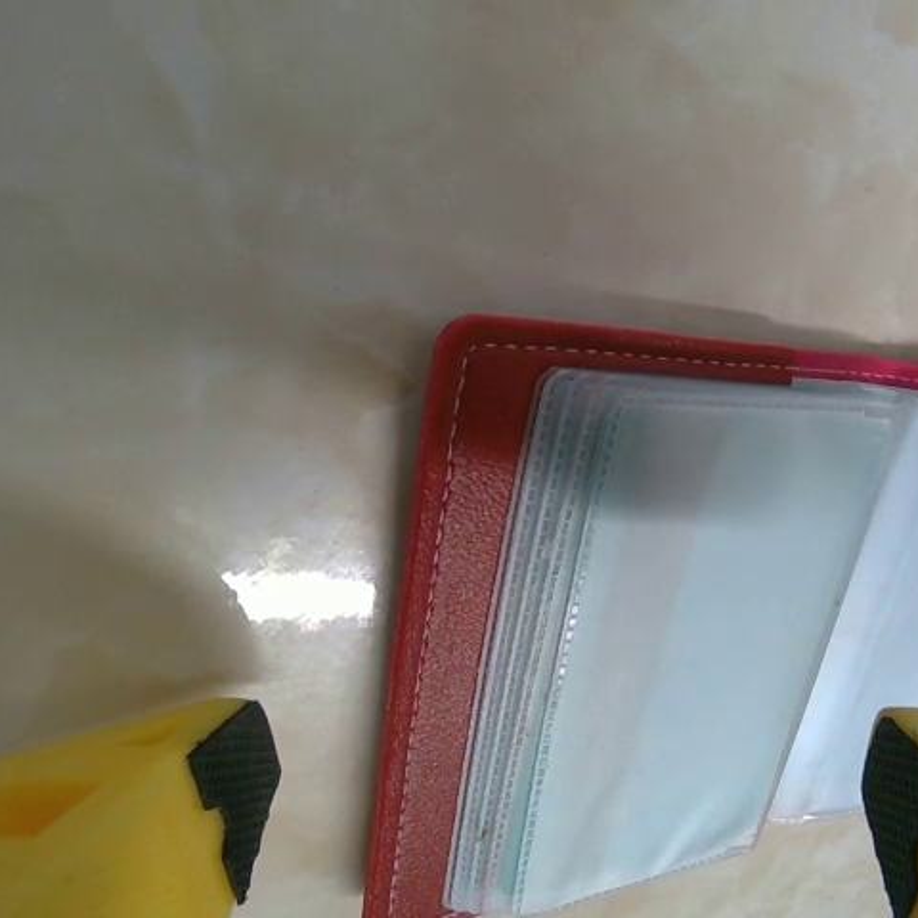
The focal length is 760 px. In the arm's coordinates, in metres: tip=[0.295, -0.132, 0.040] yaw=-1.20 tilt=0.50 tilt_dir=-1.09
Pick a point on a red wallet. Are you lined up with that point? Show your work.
Red wallet: at (440, 632)
Where the gripper would land: (510, 662)
Offset right in the image ≈ -0.008 m
Offset up in the image ≈ 0.006 m
Image right, in the arm's axes = (cos(yaw), sin(yaw)) = (cos(-1.20), sin(-1.20)) = (0.362, -0.932)
Image up, in the arm's axes = (-sin(yaw), cos(yaw)) = (0.932, 0.362)
Move = offset right × image right + offset up × image up = -0.008 × (0.362, -0.932) + 0.006 × (0.932, 0.362) = (0.003, 0.010) m
Target = tip + move = (0.295, -0.132) + (0.003, 0.010) = (0.298, -0.122) m
Length of the move = √(0.003² + 0.010²) = 0.010 m
Lined up (within 0.02 m)? 0.010 < 0.02, so yes
